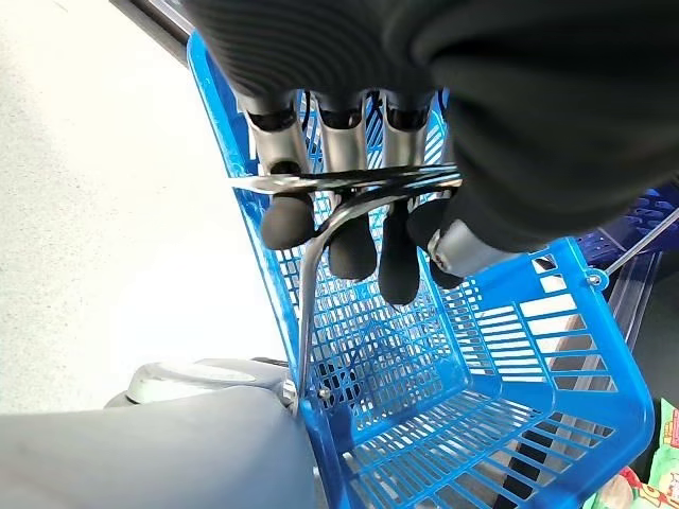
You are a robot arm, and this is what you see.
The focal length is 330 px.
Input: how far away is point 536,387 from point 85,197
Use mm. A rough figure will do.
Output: That's roughly 952 millimeters.
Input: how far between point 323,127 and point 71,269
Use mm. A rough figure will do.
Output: That's roughly 847 millimeters.
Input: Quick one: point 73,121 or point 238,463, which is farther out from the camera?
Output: Point 73,121 is more distant.
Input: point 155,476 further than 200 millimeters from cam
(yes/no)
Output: No.
